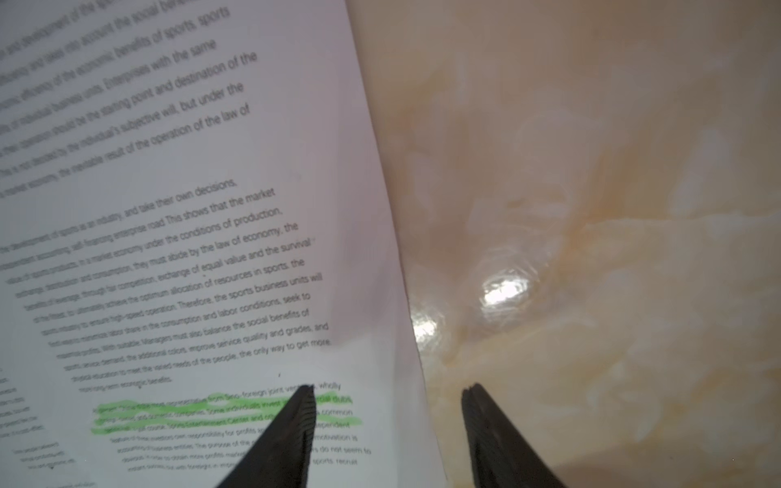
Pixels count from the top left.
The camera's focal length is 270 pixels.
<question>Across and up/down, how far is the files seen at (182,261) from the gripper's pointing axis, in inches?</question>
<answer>Aligning the claw with the files seen at (182,261) in the gripper's frame takes 3.3 in left and 1.2 in up.</answer>
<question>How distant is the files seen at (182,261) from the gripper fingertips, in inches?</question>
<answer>The fingertips are 3.8 in from the files seen at (182,261).</answer>
